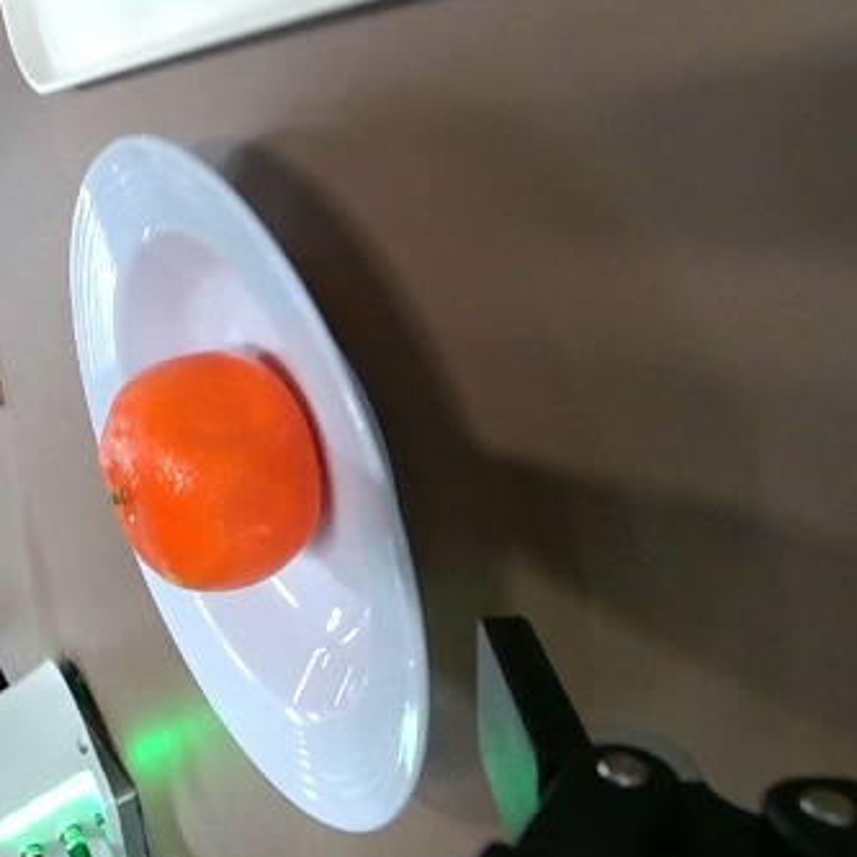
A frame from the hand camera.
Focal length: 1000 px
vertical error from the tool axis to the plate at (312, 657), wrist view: 80mm down
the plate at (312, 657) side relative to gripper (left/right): right
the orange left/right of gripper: left
